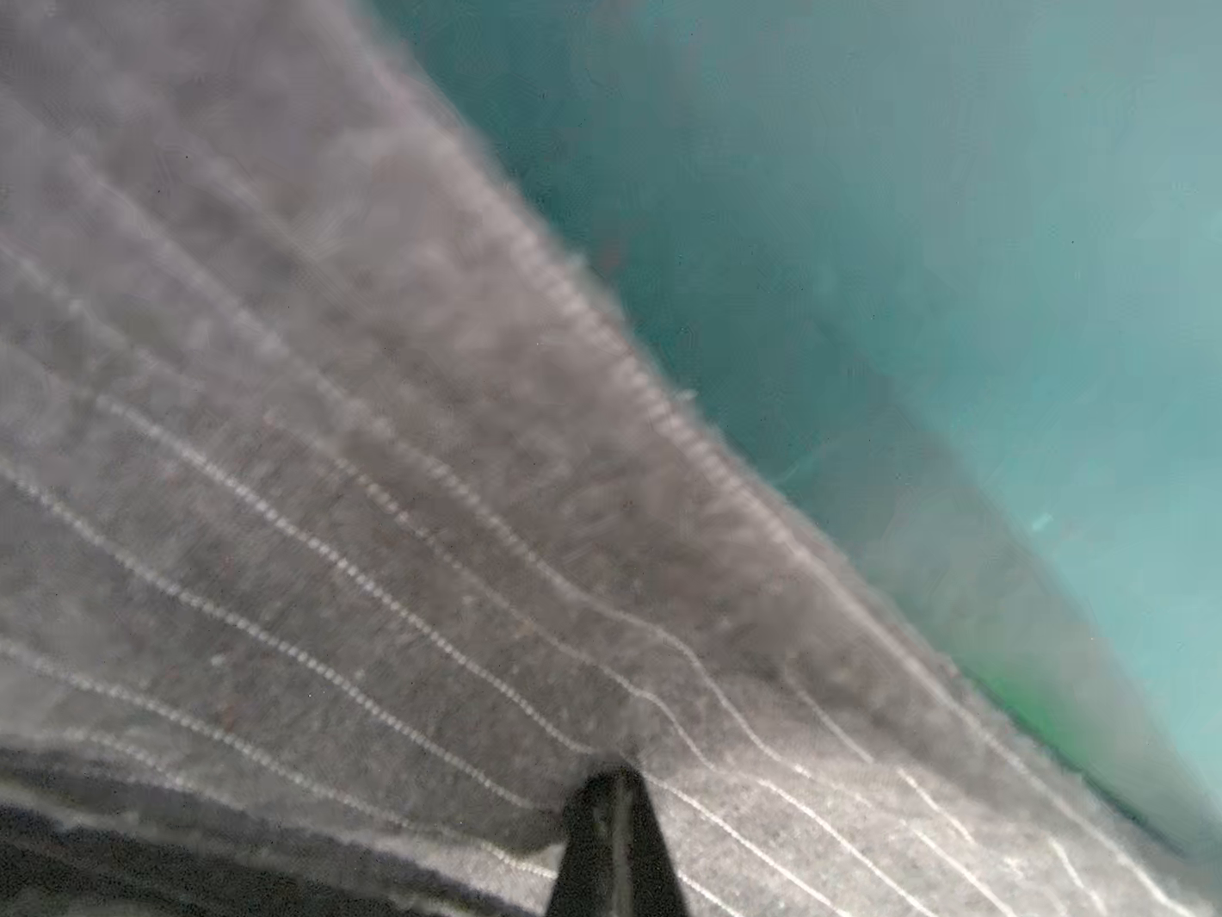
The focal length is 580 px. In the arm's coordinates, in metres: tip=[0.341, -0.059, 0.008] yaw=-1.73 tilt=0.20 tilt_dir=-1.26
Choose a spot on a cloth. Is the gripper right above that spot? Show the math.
Cloth: pixel (278, 540)
Where the gripper would land: (607, 829)
Error right in the image: about -0.039 m
Error up in the image: about 0.053 m
Image right, in the arm's axes = (cos(yaw), sin(yaw)) = (cos(-1.73), sin(-1.73)) = (-0.159, -0.987)
Image up, in the arm's axes = (-sin(yaw), cos(yaw)) = (0.987, -0.159)
Move = error right * image right + error up * image up = -0.039 * (-0.159, -0.987) + 0.053 * (0.987, -0.159) = (0.059, 0.030) m
New position = tip + move = (0.341, -0.059) + (0.059, 0.030) = (0.400, -0.029) m
Length of the move = sqrt(0.059^2 + 0.030^2) = 0.066 m
Lined up (within 0.02 m)? 0.066 >= 0.02, so no
